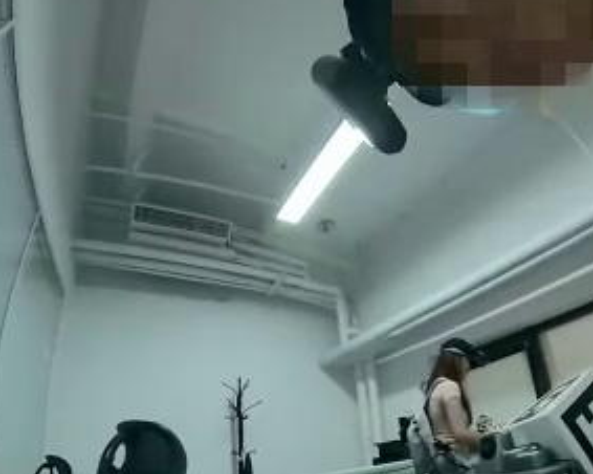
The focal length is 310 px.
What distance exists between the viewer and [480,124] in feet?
8.698

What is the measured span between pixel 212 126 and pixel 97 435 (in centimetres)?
269.4

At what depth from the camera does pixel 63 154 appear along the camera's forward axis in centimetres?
192.1

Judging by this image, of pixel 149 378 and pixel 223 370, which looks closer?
pixel 149 378

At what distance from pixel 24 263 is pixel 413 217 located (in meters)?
3.407

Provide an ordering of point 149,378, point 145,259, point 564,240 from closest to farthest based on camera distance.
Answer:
point 564,240, point 149,378, point 145,259

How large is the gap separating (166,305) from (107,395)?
1.077 metres

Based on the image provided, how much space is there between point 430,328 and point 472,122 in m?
1.821

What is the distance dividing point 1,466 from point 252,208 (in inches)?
117.27

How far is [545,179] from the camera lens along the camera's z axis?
2.270m

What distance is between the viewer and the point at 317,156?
224.0 centimetres

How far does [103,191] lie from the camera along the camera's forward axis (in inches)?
112.80

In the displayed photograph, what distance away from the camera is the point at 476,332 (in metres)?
2.532

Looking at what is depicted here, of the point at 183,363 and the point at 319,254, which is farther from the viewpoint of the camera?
the point at 319,254

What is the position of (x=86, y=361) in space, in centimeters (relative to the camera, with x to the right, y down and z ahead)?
(-182.8, 96.3, 224.9)

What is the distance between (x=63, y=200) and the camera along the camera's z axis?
208.4cm

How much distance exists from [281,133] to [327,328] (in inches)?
92.95

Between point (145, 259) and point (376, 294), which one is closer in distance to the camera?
point (145, 259)

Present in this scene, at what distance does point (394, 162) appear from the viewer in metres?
2.949

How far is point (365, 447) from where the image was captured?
2.904 m

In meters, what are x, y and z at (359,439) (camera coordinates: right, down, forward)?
(0.774, 2.284, 3.088)

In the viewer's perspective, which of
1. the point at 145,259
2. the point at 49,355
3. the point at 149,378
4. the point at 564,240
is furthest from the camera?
the point at 145,259

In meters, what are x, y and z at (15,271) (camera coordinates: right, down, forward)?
(-1.474, 0.071, 1.350)
